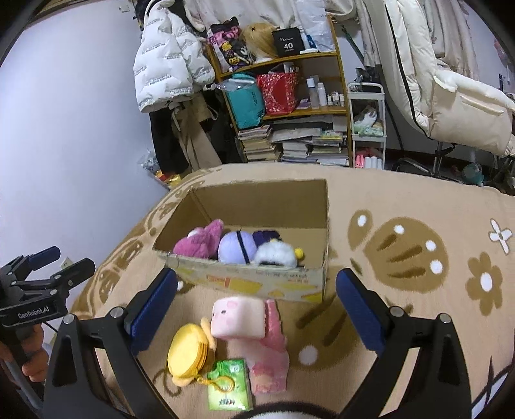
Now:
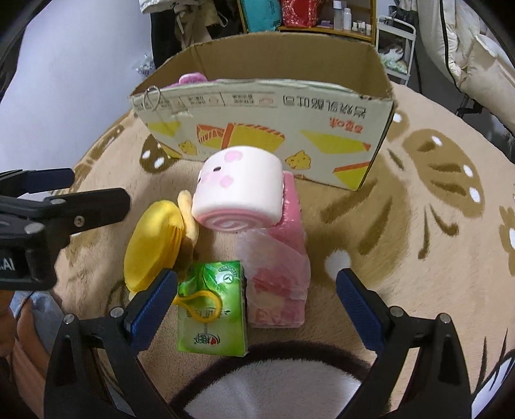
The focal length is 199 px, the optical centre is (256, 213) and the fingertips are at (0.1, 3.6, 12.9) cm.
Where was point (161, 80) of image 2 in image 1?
[172, 230]
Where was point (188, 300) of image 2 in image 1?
[214, 381]
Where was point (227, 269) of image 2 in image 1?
[236, 364]
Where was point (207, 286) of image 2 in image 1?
[225, 374]
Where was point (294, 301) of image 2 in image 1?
[278, 379]
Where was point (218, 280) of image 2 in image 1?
[231, 370]
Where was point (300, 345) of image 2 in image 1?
[287, 403]
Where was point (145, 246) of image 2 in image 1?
[183, 354]
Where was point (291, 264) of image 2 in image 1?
[274, 359]
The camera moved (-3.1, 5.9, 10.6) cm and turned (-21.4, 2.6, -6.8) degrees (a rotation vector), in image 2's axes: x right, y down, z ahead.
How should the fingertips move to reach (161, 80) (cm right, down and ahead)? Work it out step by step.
Same point in image 1: (172, 230)
Lens distortion: too large to triangulate
Estimated depth ~ 18.5 cm
Right of the camera ~ -11.9 cm
Down from the camera ~ -16.6 cm
Offset = (right, down, depth) - fingertips = (-11.9, -16.6, 18.5) - (0.1, 3.6, 12.9) = (-12.0, -20.2, 5.6) cm
Would the fingertips close on that exact spot? no
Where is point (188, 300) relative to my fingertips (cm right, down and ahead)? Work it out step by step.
Same point in image 1: (214, 381)
Lens distortion: too large to triangulate
Estimated depth ~ 13.7 cm
Right of the camera ~ -5.3 cm
Down from the camera ~ 6.7 cm
Offset = (right, down, depth) - fingertips = (-5.3, 6.7, 13.7) - (0.1, 3.6, 12.9) = (-5.4, 3.1, 0.8) cm
Would the fingertips close on that exact spot? no
